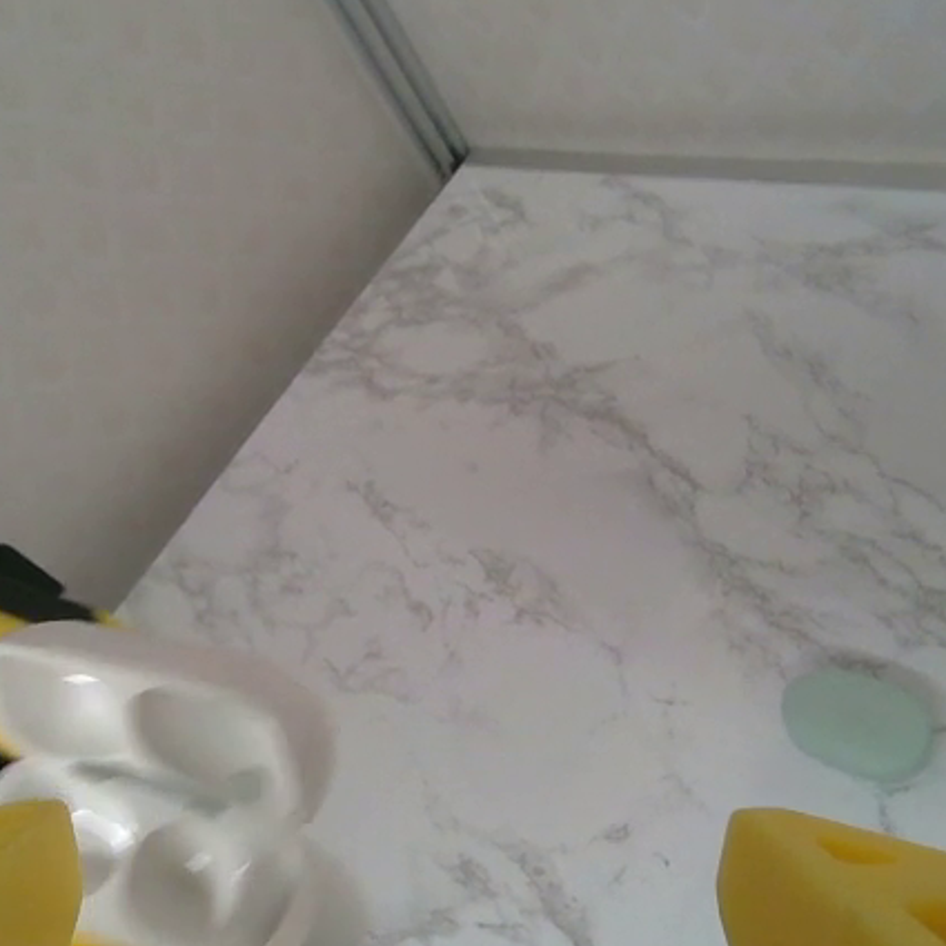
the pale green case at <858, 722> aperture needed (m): 0.045
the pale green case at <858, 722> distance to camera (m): 0.393
